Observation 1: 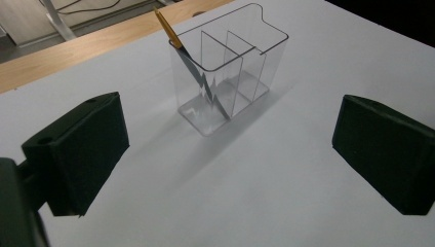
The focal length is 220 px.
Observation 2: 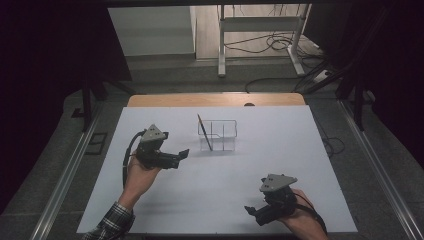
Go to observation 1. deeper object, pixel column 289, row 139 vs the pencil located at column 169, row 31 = pixel column 289, row 139
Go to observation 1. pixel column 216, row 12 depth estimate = 44.7 centimeters
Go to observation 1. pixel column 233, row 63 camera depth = 20.0 centimeters
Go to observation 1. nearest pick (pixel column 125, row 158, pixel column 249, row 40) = pixel column 125, row 158
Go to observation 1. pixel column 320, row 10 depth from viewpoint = 48.1 centimeters
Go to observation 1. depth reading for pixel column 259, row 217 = 21.6 centimeters
